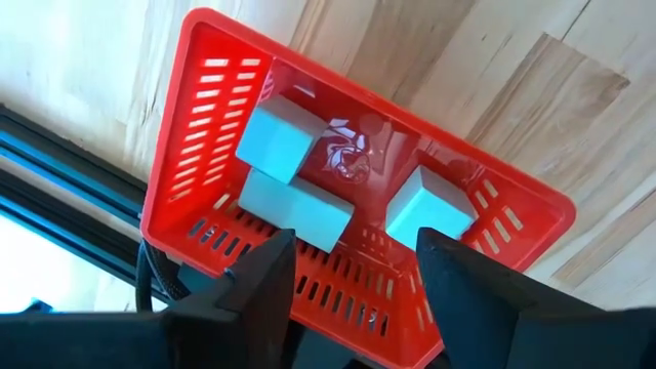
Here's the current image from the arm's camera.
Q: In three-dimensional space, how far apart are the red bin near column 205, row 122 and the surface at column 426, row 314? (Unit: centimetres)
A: 14.2 cm
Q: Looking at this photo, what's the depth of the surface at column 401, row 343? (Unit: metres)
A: 0.171 m
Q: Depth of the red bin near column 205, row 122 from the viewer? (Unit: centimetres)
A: 15.3 cm
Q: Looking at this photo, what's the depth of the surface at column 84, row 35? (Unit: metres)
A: 0.186 m
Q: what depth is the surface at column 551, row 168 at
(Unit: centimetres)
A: 16.4 cm
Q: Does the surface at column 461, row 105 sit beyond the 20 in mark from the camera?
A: no
